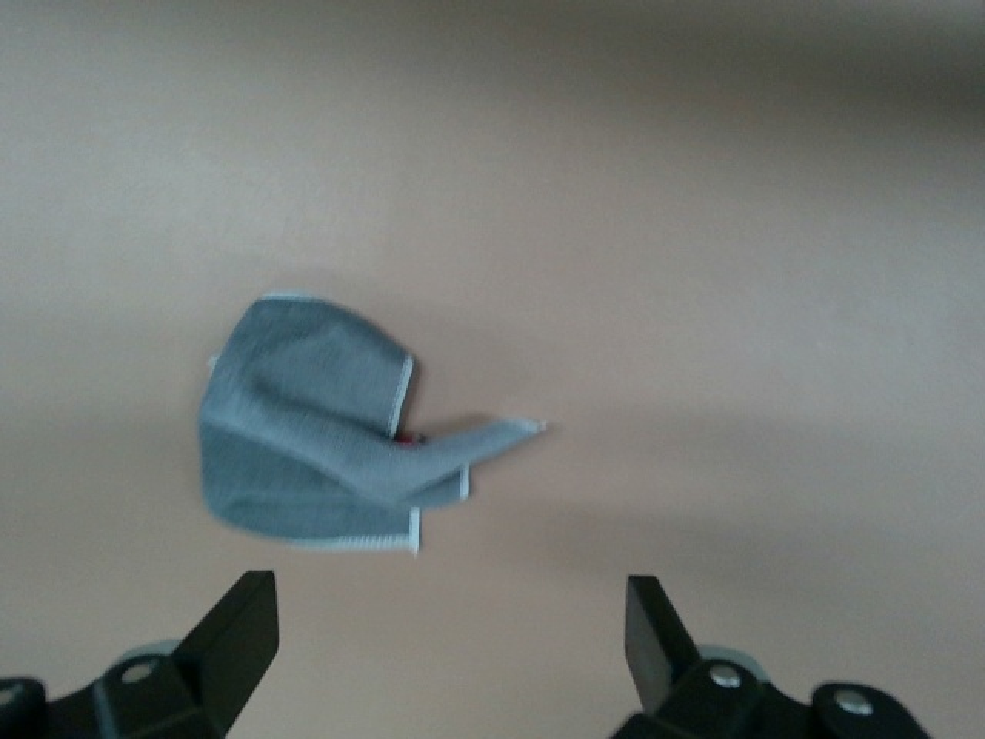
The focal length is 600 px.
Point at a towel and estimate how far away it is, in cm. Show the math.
Pixel: (317, 447)
Endpoints: (210, 370), (441, 506)
Apparent span = √((441 − 210)² + (506 − 370)²) = 268 px
Physical span ≈ 16.9 cm
Depth = focal length × physical span / apparent span = 600 × 16.9 / 268 = 37.8 cm
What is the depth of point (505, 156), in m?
0.377
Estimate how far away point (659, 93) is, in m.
0.372
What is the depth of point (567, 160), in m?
0.377
